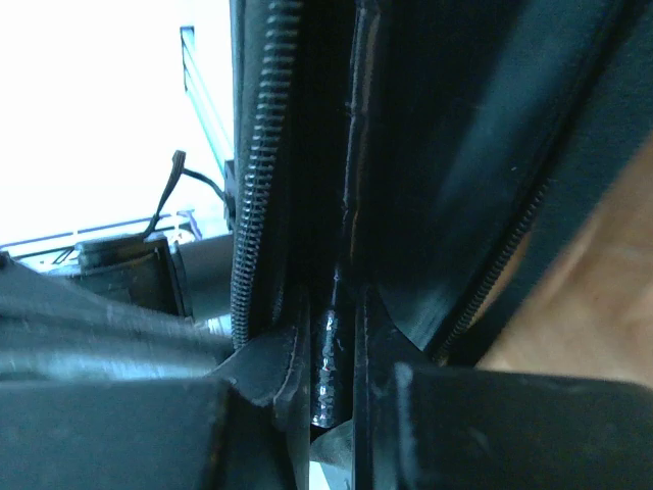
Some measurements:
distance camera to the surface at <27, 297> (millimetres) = 118
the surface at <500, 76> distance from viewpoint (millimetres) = 98
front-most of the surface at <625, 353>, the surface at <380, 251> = surface at <625, 353>
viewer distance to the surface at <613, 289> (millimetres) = 95
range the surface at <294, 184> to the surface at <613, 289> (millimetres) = 78
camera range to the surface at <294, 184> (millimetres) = 112
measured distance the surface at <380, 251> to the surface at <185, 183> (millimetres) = 586
